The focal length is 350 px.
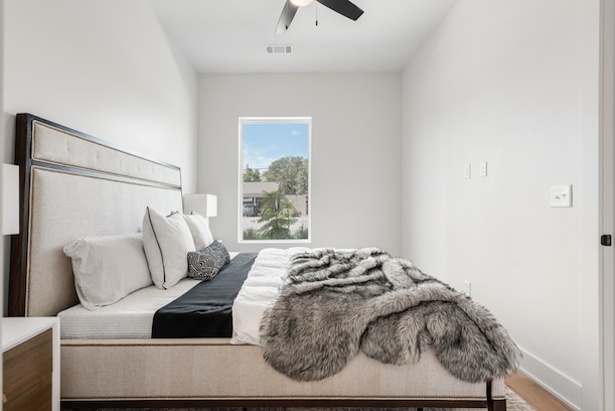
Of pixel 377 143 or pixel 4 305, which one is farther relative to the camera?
pixel 377 143

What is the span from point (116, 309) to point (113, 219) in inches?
29.9

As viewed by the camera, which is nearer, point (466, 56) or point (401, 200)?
point (466, 56)

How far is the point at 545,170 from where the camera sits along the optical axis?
2.02m

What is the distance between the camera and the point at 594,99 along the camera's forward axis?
1660 millimetres

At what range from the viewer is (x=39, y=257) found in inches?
61.8

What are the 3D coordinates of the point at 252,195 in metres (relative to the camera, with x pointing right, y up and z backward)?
(-0.74, 0.13, -4.70)

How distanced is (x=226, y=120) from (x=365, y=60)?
1868 millimetres

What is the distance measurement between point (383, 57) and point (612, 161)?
310 cm

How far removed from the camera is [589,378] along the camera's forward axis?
169cm

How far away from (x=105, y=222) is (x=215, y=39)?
2.39m

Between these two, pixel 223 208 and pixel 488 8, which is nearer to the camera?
pixel 488 8

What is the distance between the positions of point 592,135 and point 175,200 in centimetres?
317

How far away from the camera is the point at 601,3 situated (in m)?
1.51

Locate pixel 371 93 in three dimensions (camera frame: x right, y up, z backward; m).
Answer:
(0.83, 1.45, -4.58)

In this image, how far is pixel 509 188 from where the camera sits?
7.69 feet

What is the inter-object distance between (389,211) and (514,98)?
8.02 ft

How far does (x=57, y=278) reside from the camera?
1.69 meters

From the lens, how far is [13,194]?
1278 mm

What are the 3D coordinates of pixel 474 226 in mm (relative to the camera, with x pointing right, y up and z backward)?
(1320, -164, -2794)

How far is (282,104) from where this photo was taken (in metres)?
4.53

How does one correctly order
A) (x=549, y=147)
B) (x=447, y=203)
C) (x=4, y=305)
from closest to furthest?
(x=4, y=305)
(x=549, y=147)
(x=447, y=203)

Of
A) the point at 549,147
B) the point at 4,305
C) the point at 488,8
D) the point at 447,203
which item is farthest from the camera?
the point at 447,203
